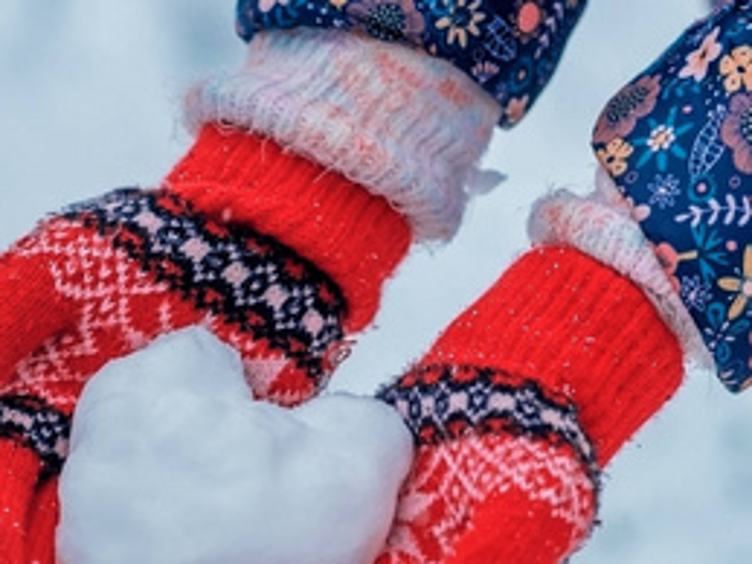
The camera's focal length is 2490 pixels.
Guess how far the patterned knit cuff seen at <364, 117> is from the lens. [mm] 779
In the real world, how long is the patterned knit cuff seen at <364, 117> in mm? 89
